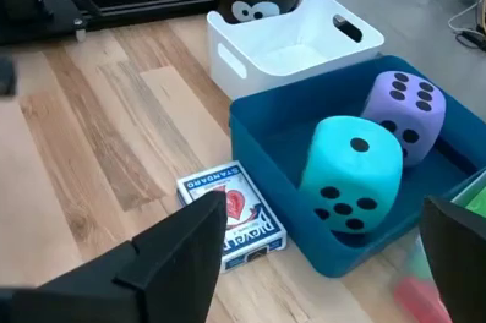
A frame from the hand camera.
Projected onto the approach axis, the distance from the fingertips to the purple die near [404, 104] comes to 11.7 inches.
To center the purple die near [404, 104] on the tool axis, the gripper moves 4.3 inches to the right and 2.0 inches down.
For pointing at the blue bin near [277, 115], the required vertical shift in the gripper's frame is down.
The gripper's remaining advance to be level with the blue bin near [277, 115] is 12.8 inches.
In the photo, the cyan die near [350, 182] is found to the right of the gripper.
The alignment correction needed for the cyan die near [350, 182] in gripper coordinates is 1.6 inches to the right and 3.7 inches down.
